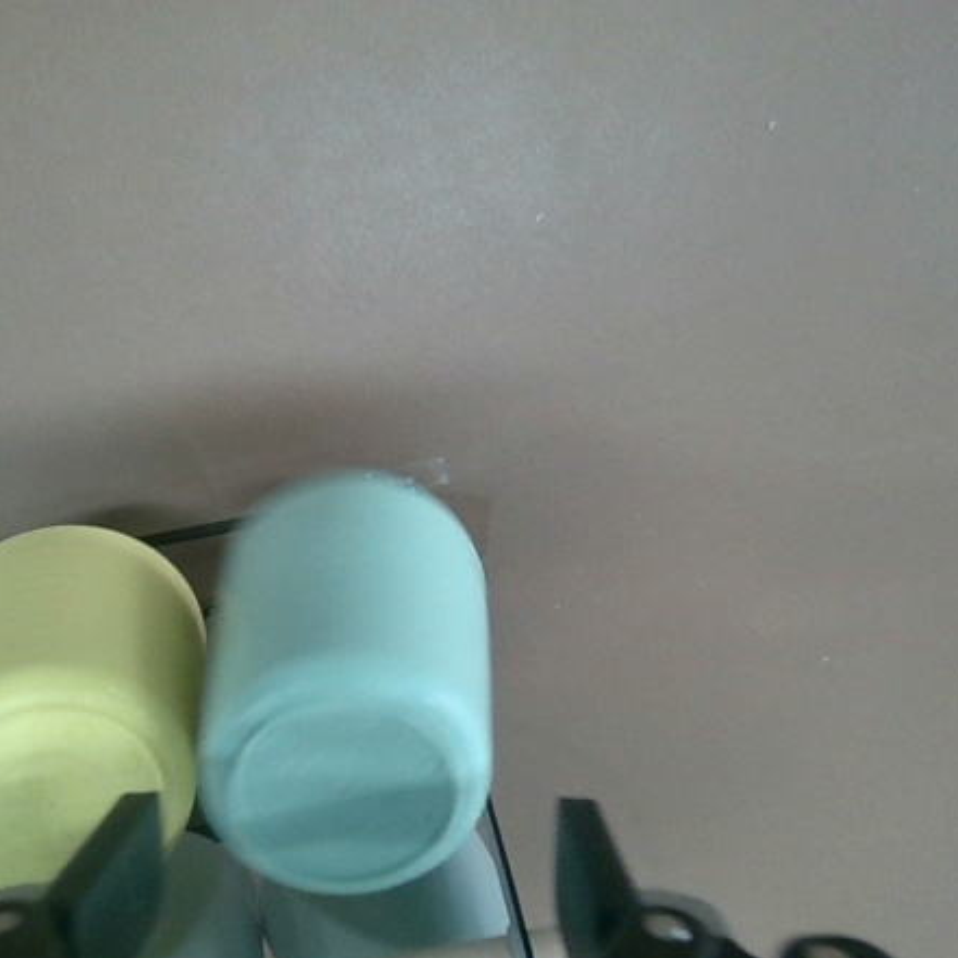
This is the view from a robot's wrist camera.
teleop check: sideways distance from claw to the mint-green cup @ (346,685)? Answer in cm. 0.3 cm to the left
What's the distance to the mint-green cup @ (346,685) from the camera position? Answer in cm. about 15.9 cm
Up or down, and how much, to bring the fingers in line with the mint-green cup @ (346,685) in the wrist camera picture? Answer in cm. 3.0 cm up
